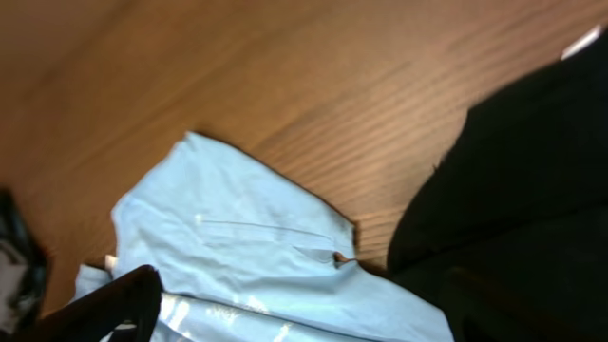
Operator: Along the direction of approach, how far does the blue cloth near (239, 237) lie ahead of the tips? Use a full sentence.
Robot: For the fingertips to be even with the blue cloth, the arm must advance 22.7 cm.
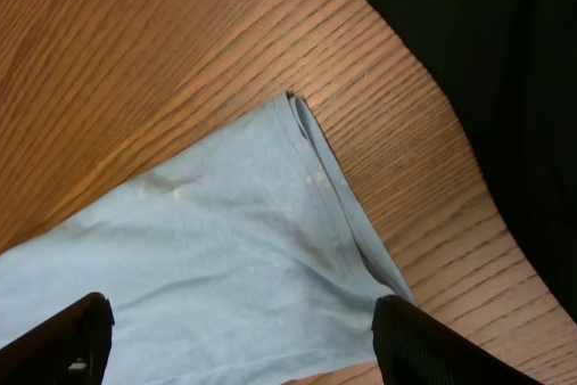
Operator: Along the direction of approach, how far does the black garment near (503, 33) lie ahead of the tips? Use a full sentence.
Robot: For the fingertips to be even with the black garment near (503, 33), the arm must advance 13.2 cm.
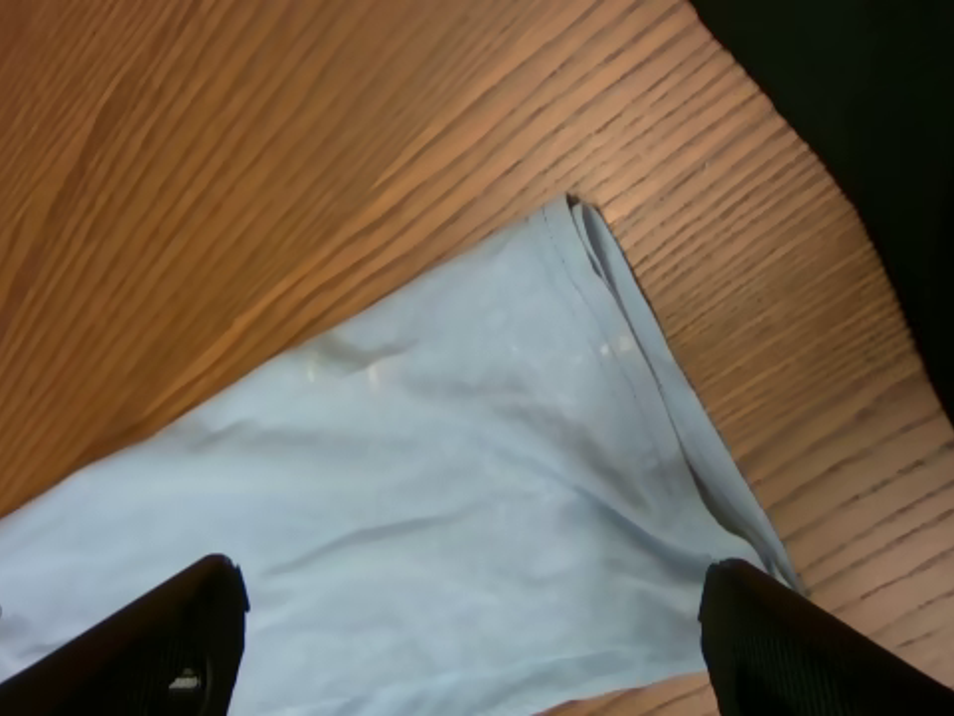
Operator: Along the direction of approach, how far does the black garment near (943, 96) lie ahead of the tips? Use a full sentence.
Robot: For the fingertips to be even with the black garment near (943, 96), the arm must advance 13.0 cm.
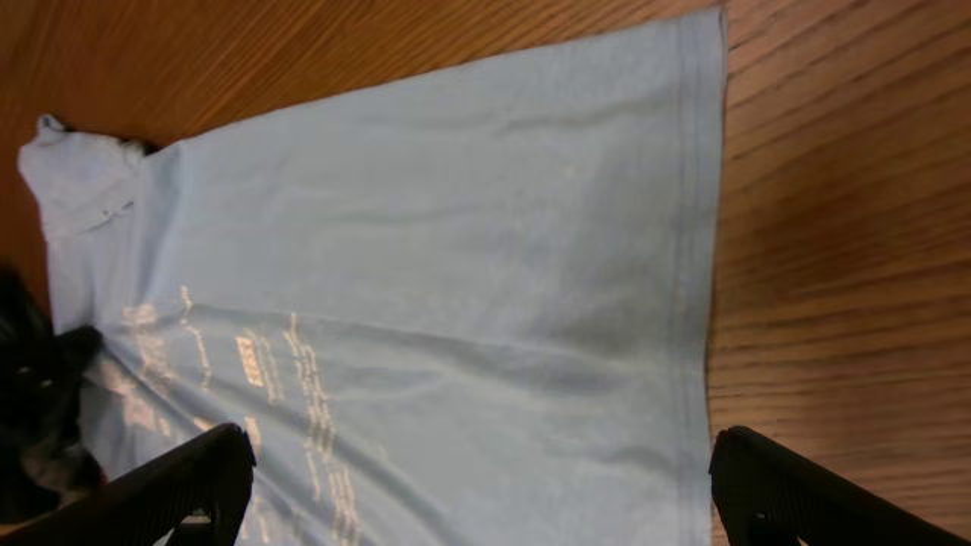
Operator: Along the direction of approach, how far does the T-shirt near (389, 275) lie ahead of the tips? Use a full sentence.
Robot: For the fingertips to be even with the T-shirt, the arm must advance 19.3 cm.
